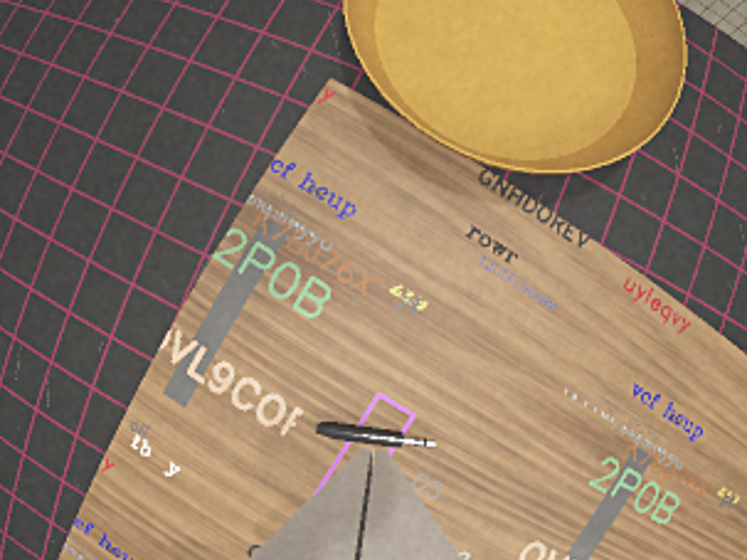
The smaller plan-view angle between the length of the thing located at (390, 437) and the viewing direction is 82°.
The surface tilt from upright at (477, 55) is 90°.
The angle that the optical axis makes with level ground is 86°.
